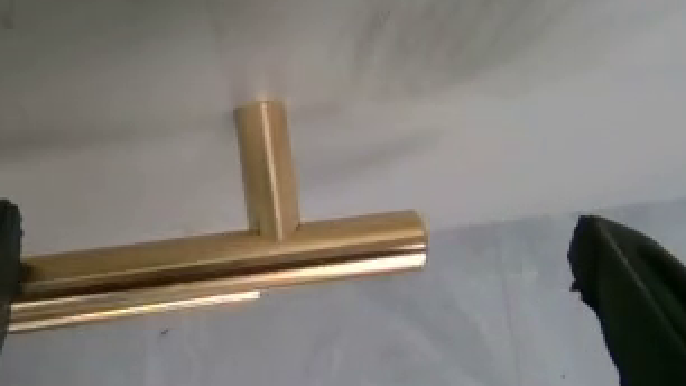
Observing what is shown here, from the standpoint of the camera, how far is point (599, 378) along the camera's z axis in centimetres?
55.6

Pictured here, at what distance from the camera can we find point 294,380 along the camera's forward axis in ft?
1.621

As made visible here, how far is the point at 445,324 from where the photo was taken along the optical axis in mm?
530

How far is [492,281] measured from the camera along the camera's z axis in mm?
546

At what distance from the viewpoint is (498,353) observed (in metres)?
0.538

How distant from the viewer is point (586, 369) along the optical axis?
55.5 cm

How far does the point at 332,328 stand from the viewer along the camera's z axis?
1.664 ft

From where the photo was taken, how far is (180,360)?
1.562ft

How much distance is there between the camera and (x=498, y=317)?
21.36 inches
